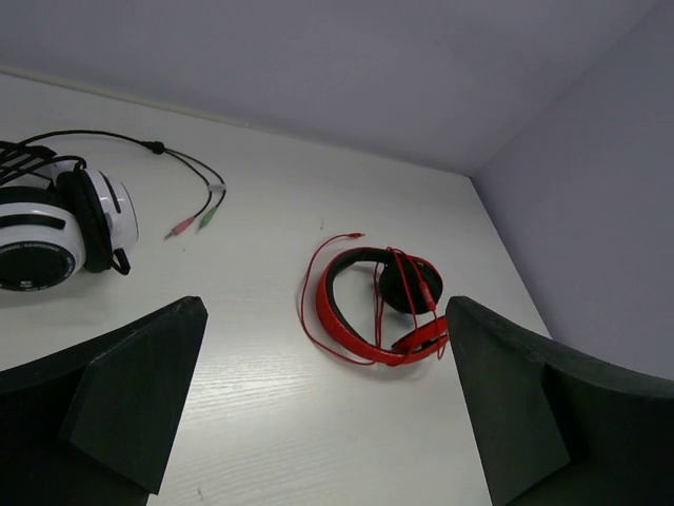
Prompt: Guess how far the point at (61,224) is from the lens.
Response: 35.0 cm

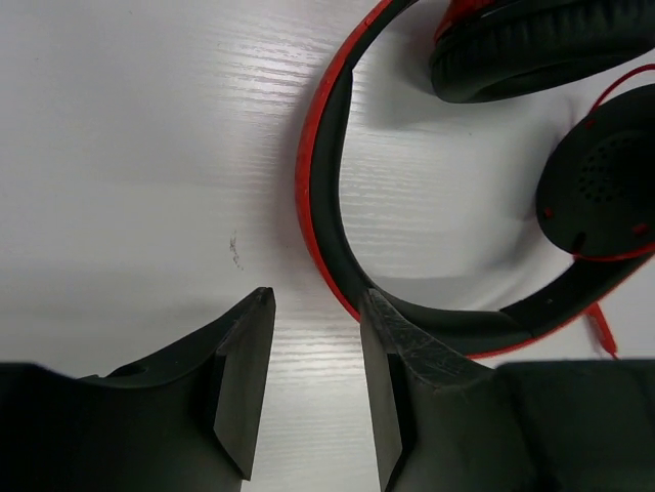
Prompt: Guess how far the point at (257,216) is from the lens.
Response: 18.6 cm

